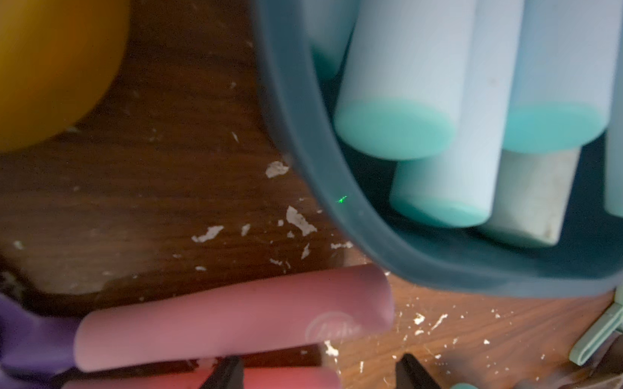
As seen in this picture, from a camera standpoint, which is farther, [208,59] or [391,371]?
[391,371]

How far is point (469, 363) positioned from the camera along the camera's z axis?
18.1 cm

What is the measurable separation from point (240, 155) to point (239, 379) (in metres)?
0.07

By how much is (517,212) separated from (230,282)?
10.4 centimetres

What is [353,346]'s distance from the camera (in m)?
0.13

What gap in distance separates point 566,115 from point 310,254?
92 millimetres

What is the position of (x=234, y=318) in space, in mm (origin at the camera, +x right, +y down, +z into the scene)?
(-26, 39, 85)

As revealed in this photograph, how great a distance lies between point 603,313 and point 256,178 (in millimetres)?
385

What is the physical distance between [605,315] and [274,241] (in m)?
0.37

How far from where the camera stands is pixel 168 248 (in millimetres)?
90

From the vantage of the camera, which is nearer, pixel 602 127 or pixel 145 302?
pixel 602 127

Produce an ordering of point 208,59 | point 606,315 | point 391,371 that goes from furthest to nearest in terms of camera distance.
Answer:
point 606,315, point 391,371, point 208,59

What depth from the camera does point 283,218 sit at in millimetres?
104

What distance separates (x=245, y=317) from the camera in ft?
0.28

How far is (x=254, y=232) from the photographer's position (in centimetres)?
10.0

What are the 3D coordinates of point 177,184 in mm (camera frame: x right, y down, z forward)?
(-46, -3, 88)

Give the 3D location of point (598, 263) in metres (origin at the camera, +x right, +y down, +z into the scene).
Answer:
(0.095, 0.021, 0.081)

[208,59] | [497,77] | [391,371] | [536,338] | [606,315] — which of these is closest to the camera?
[497,77]

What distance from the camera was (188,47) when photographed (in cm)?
8.2

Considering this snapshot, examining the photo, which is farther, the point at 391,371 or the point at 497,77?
the point at 391,371

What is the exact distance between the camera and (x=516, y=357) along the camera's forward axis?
0.683ft

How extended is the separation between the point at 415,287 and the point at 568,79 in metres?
0.11

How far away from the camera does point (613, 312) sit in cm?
25.3
